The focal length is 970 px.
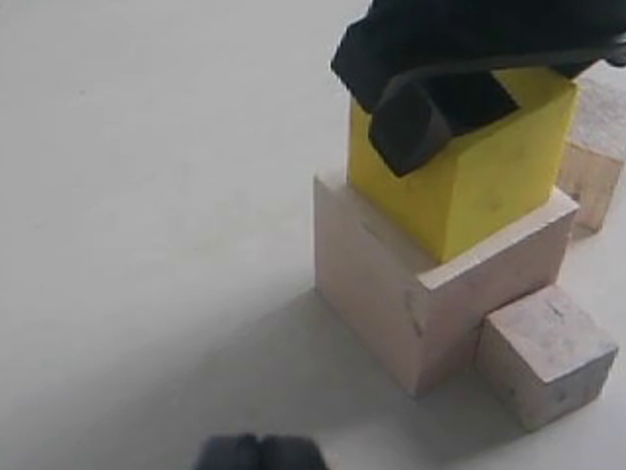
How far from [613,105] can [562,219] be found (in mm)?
119

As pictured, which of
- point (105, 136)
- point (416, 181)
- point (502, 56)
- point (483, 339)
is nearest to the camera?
point (502, 56)

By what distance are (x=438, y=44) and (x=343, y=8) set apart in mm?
333

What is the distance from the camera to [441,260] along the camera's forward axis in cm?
38.1

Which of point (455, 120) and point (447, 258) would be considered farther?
point (447, 258)

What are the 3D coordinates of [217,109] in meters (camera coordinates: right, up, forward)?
(-0.056, 0.074, 0.567)

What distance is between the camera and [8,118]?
1.846ft

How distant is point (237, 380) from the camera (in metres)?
0.44

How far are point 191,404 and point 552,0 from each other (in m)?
0.24

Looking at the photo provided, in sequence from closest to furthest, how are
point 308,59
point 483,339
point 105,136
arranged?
1. point 483,339
2. point 105,136
3. point 308,59

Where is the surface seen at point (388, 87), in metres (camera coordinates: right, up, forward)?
(0.024, 0.048, 0.316)

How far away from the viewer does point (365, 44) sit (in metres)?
0.32

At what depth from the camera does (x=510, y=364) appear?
41.9 cm

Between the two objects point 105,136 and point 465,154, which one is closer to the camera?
point 465,154

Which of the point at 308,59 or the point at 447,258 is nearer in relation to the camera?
the point at 447,258

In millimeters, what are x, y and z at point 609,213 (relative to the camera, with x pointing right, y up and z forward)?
(152, 11, 512)

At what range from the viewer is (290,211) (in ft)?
1.69

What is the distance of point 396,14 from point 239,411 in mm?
200

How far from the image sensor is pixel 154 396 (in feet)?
1.44

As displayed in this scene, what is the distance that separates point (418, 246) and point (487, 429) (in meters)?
0.10

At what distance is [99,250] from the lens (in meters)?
0.50

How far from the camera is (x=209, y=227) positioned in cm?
50.7

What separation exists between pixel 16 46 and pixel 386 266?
32.9cm
